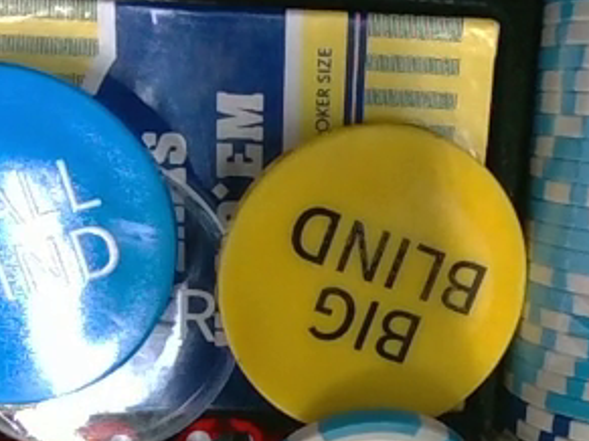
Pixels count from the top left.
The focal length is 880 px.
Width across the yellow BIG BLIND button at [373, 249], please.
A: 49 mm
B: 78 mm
A
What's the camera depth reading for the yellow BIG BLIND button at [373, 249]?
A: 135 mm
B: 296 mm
A
